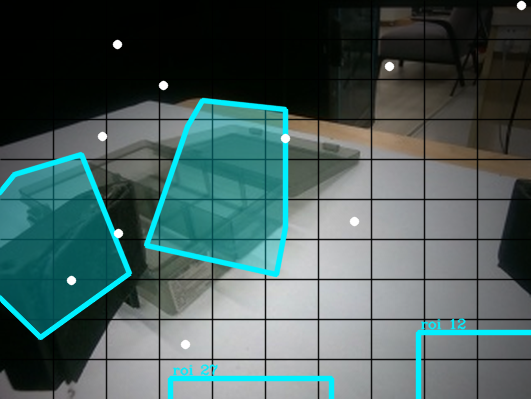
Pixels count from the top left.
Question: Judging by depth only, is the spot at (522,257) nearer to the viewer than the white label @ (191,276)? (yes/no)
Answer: yes

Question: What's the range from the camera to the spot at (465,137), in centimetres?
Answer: 201.3 cm

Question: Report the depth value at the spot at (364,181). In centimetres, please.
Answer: 36.6 cm

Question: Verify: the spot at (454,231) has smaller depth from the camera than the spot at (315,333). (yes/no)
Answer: no

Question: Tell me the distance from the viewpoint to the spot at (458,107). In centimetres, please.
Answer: 244.6 cm

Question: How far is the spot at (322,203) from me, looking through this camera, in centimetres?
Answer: 34.0 cm

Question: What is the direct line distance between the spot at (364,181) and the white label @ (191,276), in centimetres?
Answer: 20.7 cm

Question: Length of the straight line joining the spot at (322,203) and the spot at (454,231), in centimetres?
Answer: 11.7 cm

